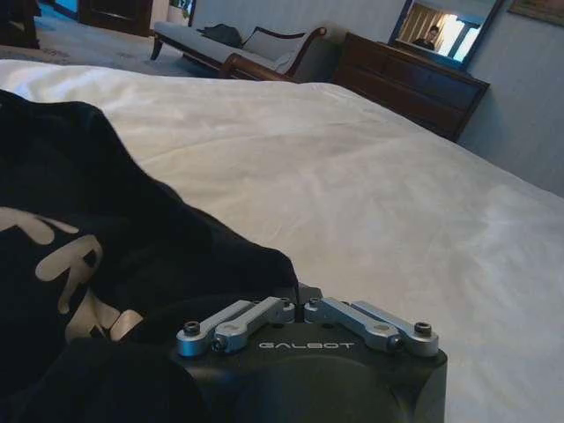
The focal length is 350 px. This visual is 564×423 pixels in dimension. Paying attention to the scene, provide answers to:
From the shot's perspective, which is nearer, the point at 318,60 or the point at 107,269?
the point at 107,269

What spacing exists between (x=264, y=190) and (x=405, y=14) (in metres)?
3.11

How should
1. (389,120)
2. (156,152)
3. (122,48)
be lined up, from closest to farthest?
(156,152) → (389,120) → (122,48)

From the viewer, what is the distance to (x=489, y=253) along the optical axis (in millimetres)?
486

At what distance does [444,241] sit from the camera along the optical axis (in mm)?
486

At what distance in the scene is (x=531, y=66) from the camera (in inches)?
101.18

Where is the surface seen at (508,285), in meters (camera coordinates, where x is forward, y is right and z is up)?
(0.423, 0.285, -0.090)

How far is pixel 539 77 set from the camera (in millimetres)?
2564

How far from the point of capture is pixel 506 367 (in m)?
0.31

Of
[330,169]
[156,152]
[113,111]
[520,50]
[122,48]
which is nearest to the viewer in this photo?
[156,152]

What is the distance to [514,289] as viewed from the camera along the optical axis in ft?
1.38

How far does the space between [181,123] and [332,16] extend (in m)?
3.21

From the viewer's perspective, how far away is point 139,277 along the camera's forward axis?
0.25 m

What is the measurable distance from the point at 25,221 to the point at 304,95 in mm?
1022

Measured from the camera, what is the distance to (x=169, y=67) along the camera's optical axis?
3.48 metres

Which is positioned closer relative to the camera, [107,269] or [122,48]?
[107,269]

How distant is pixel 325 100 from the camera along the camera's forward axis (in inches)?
44.12

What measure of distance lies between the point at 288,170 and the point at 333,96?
2.738ft

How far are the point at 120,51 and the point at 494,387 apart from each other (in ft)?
12.96

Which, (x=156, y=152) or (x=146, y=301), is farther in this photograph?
(x=156, y=152)

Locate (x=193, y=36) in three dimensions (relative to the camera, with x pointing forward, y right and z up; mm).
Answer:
(3237, -800, 1670)

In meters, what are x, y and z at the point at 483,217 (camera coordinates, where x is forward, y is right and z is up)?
(0.616, 0.369, -0.007)

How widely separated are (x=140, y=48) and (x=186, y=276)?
4.23m
